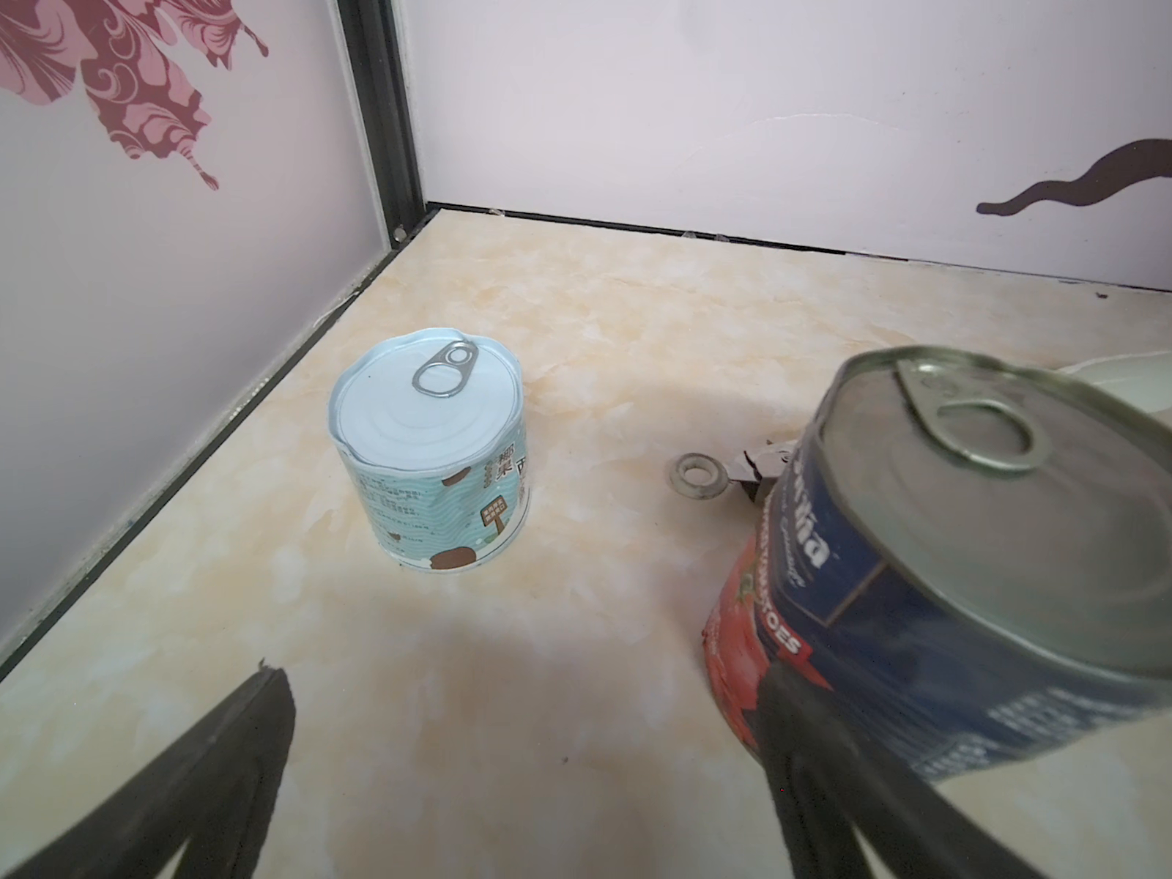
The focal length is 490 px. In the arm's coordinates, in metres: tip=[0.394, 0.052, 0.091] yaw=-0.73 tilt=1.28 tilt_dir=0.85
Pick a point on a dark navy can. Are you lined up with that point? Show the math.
Dark navy can: at (976, 565)
Spot straight below the gripper: (523, 804)
Error right in the picture ≈ 0.084 m
Error up in the picture ≈ 0.012 m
Picture right, in the arm's axes = (cos(yaw), sin(yaw)) = (cos(-0.73), sin(-0.73)) = (0.745, -0.667)
Picture up, in the arm's axes = (-sin(yaw), cos(yaw)) = (0.667, 0.745)
Move = error right · picture right + error up · picture up = 0.084 · (0.745, -0.667) + 0.012 · (0.667, 0.745) = (0.071, -0.047) m
Goal = tip + move = (0.394, 0.052) + (0.071, -0.047) = (0.465, 0.005) m
Length of the move = √(0.071² + (-0.047)²) = 0.085 m
Lined up (within 0.02 m)? 0.085 ≥ 0.02, so no
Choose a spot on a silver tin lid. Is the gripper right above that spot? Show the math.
Silver tin lid: at (429, 398)
Spot straight below the gripper: (523, 804)
Error right in the picture ≈ -0.031 m
Error up in the picture ≈ 0.108 m
Picture right, in the arm's axes = (cos(yaw), sin(yaw)) = (cos(-0.73), sin(-0.73)) = (0.745, -0.667)
Picture up, in the arm's axes = (-sin(yaw), cos(yaw)) = (0.667, 0.745)
Move = error right · picture right + error up · picture up = -0.031 · (0.745, -0.667) + 0.108 · (0.667, 0.745) = (0.049, 0.101) m
Goal = tip + move = (0.394, 0.052) + (0.049, 0.101) = (0.443, 0.153) m
Length of the move = √(0.049² + 0.101²) = 0.112 m
Lined up (within 0.02 m)? 0.112 ≥ 0.02, so no
